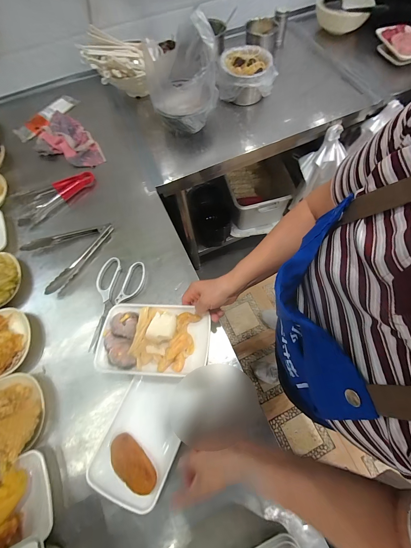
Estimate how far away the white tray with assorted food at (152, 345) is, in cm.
45.6
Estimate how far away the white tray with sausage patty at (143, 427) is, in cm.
44.0
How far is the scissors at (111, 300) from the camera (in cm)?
53.9
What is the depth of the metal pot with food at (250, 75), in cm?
79.9
